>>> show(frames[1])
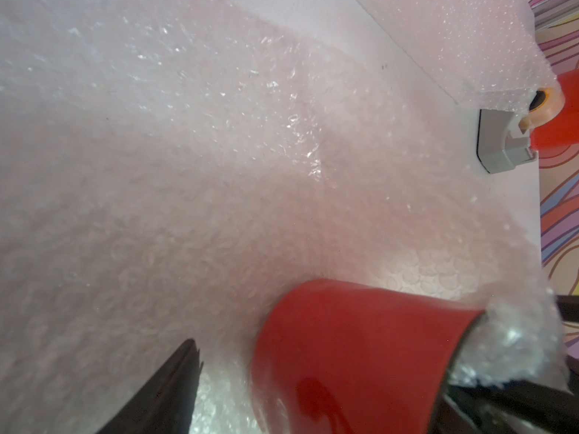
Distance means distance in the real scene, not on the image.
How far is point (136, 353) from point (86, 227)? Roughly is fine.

2 inches

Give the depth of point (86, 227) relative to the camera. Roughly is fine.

3 inches

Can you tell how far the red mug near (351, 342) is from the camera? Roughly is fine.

4 inches

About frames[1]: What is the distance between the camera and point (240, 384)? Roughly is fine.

5 inches

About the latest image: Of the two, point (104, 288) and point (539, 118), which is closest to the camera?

point (104, 288)

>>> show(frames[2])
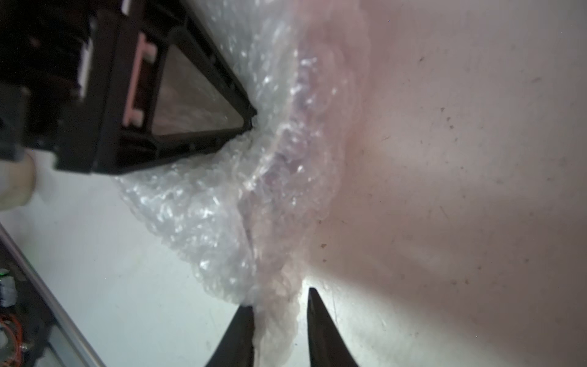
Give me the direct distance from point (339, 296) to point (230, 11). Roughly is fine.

6 inches

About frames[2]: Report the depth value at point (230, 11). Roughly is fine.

3 inches

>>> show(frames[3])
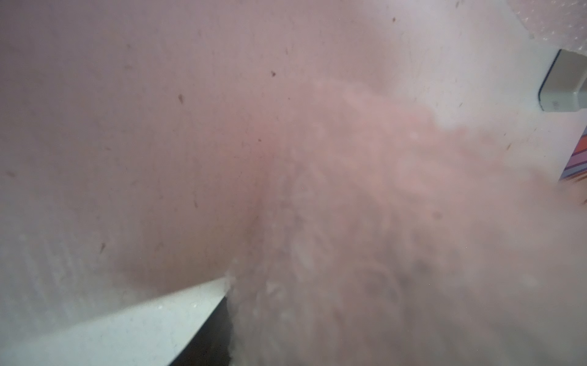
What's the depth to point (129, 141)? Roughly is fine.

3 inches

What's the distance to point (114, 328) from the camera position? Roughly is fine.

3 inches

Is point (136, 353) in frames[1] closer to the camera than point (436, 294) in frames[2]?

yes

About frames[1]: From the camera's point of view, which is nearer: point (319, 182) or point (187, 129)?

point (187, 129)

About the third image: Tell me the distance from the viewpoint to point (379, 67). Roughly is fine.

4 inches

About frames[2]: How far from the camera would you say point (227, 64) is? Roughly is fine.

4 inches

